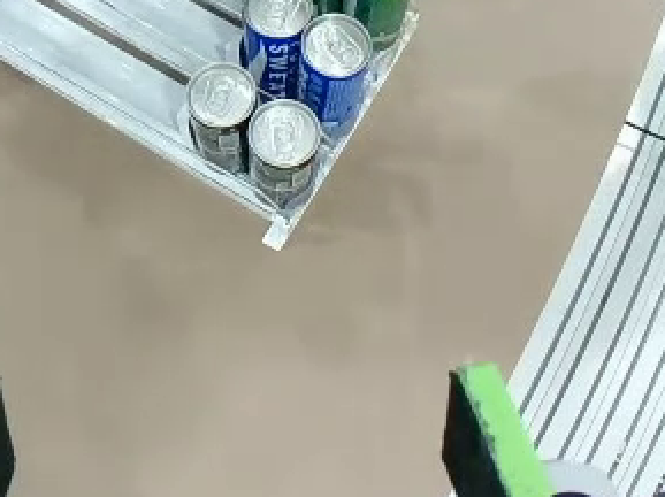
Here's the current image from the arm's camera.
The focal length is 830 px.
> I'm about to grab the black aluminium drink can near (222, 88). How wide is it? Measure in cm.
4.3
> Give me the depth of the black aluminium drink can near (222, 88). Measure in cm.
60.1
